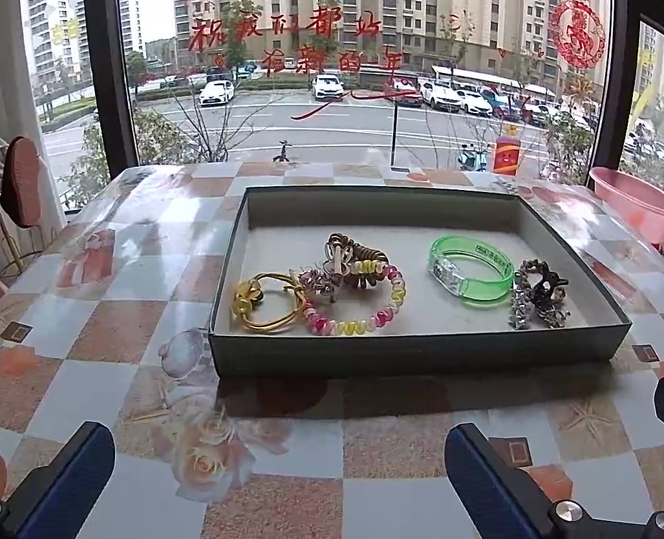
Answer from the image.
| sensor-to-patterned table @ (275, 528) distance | 15 centimetres |
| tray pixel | (411, 351) |
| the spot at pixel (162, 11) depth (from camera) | 95 centimetres |
